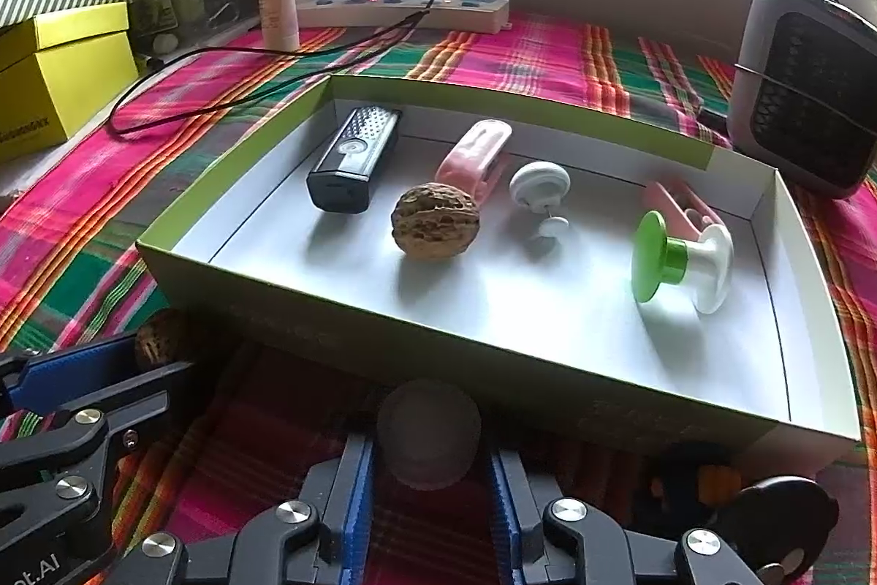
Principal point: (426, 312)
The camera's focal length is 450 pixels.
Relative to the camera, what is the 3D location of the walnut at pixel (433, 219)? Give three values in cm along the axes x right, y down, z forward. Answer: (0.3, -3.1, 15.0)
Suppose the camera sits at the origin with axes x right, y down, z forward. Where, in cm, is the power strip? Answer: (5.5, -28.0, 35.6)
